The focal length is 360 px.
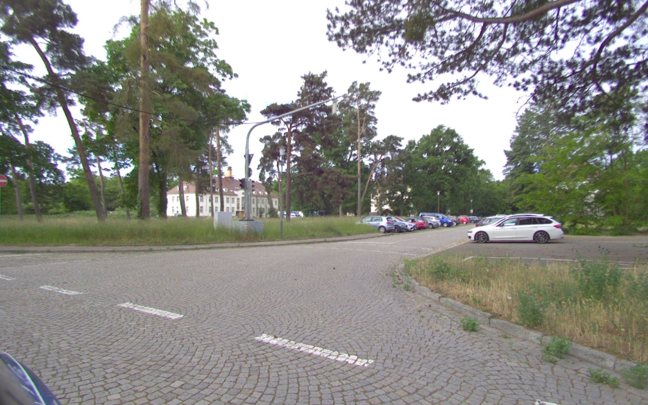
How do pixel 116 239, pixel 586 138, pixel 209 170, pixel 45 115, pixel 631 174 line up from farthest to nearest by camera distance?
pixel 209 170 → pixel 586 138 → pixel 631 174 → pixel 45 115 → pixel 116 239

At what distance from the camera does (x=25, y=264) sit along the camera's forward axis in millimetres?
11188

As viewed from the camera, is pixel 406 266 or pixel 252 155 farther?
pixel 252 155

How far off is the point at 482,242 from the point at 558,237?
137 inches

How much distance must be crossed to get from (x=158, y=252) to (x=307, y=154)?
1907 cm

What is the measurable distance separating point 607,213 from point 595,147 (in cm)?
488

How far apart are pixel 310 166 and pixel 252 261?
81.5ft

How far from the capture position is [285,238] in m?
20.7

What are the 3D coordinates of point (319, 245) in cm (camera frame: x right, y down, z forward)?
(-25, 225, 1899)

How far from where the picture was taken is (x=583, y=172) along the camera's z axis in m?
23.6

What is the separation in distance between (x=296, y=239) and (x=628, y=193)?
20494 mm

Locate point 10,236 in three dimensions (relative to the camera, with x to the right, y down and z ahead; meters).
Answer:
(-15.22, 1.58, 16.72)

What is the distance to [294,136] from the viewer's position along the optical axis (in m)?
34.8

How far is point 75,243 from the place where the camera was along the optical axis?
16.3m

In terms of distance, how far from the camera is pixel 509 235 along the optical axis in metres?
19.4

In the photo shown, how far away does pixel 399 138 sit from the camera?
79.5 m

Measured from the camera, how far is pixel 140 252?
609 inches

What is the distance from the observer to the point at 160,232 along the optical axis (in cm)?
1766

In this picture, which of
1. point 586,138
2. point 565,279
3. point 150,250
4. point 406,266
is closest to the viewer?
point 565,279

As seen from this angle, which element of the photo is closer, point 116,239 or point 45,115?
point 116,239

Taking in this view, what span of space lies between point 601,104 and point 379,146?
67.9 metres

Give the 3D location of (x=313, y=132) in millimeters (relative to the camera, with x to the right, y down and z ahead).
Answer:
(-1239, -7403, 38728)

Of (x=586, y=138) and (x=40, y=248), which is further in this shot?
(x=586, y=138)
